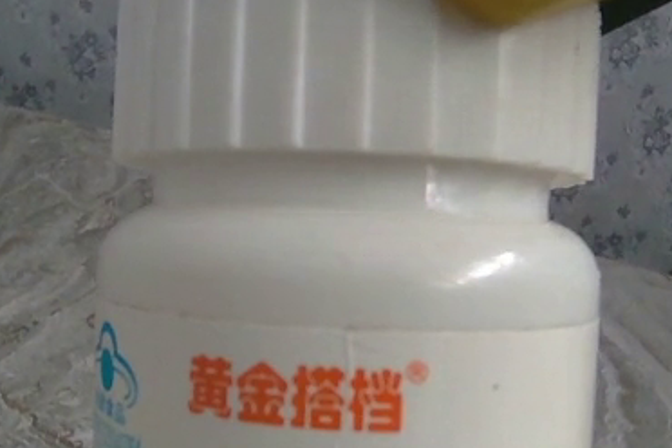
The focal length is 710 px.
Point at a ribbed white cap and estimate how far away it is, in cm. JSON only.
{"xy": [288, 31], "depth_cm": 4.8}
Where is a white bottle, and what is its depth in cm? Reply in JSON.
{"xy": [347, 309], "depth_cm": 4.9}
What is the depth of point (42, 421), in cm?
35.0
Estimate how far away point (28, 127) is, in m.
0.59
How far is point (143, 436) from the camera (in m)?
0.06
